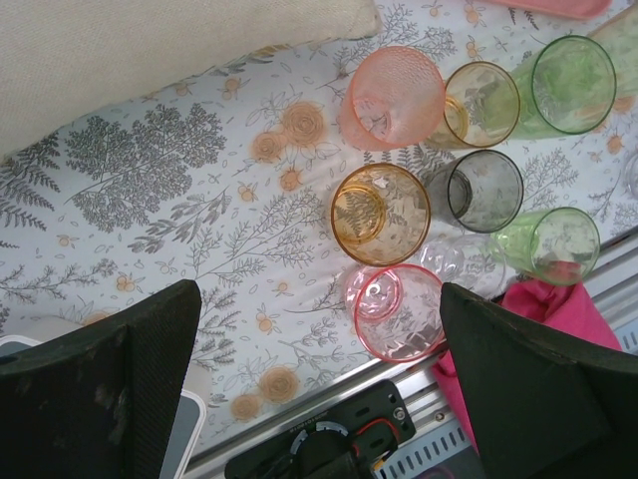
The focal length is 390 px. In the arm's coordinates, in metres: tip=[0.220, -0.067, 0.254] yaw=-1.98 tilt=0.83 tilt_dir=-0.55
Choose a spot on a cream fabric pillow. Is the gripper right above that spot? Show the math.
Cream fabric pillow: pixel (76, 57)
Spot straight below the gripper: (284, 246)
Error right in the picture: about -0.141 m
Error up in the picture: about 0.132 m
Picture right, in the arm's axes = (cos(yaw), sin(yaw)) = (cos(-1.98), sin(-1.98)) = (-0.398, -0.917)
Picture up, in the arm's axes = (-sin(yaw), cos(yaw)) = (0.917, -0.398)
Move = error right * picture right + error up * picture up = -0.141 * (-0.398, -0.917) + 0.132 * (0.917, -0.398) = (0.177, 0.077) m
New position = tip + move = (0.220, -0.067) + (0.177, 0.077) = (0.397, 0.010) m
Distance to move = sqrt(0.177^2 + 0.077^2) = 0.193 m
Lined up (within 0.02 m)? 0.193 >= 0.02, so no
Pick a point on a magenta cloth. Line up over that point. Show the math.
Magenta cloth: pixel (563, 308)
Spot straight below the gripper: (284, 246)
Error right in the picture: about 0.277 m
Error up in the picture: about -0.062 m
Picture right, in the arm's axes = (cos(yaw), sin(yaw)) = (cos(-1.98), sin(-1.98)) = (-0.398, -0.917)
Picture up, in the arm's axes = (-sin(yaw), cos(yaw)) = (0.917, -0.398)
Move = error right * picture right + error up * picture up = 0.277 * (-0.398, -0.917) + (-0.062) * (0.917, -0.398) = (-0.167, -0.229) m
New position = tip + move = (0.220, -0.067) + (-0.167, -0.229) = (0.053, -0.296) m
Distance to move = sqrt((-0.167)^2 + (-0.229)^2) = 0.283 m
Lined up to begin with (within 0.02 m)? 0.283 >= 0.02, so no
